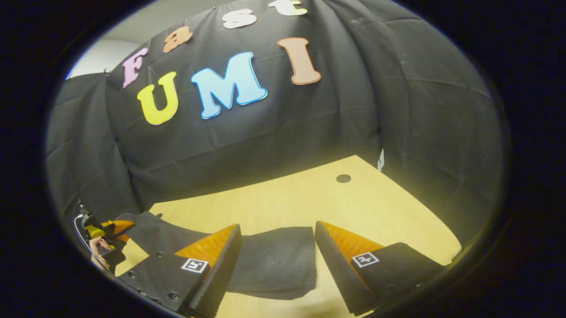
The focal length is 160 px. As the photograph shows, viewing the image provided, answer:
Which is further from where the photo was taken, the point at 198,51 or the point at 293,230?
the point at 198,51

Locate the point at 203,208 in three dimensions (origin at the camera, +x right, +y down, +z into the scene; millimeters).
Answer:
(-350, 253, 591)

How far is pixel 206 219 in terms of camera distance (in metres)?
0.518

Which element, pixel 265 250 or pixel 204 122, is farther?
pixel 204 122

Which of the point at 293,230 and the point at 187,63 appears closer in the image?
the point at 293,230

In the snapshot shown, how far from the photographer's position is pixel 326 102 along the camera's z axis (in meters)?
0.735

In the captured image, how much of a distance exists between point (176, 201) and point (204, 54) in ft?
3.151

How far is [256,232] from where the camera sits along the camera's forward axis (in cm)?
41.5

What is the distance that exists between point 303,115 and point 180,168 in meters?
0.768

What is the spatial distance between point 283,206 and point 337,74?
2.592ft

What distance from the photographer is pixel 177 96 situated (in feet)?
2.091

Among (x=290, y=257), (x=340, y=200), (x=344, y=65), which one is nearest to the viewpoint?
(x=290, y=257)

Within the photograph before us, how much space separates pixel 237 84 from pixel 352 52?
715 millimetres

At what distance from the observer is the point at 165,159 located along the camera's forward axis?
0.730 m

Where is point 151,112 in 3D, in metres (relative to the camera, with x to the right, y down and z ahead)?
(-0.784, -0.322, 0.628)

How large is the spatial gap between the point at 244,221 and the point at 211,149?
0.476 metres

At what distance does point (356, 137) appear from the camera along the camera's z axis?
80.6cm

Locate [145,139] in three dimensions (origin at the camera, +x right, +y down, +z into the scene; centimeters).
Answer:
(-85.3, -14.3, 66.6)

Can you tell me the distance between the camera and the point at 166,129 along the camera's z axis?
0.681m

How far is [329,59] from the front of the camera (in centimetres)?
65.1

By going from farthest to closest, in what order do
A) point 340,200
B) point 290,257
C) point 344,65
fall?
point 344,65, point 340,200, point 290,257

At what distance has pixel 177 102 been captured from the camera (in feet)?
2.126

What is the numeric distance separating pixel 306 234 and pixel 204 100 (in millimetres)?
801
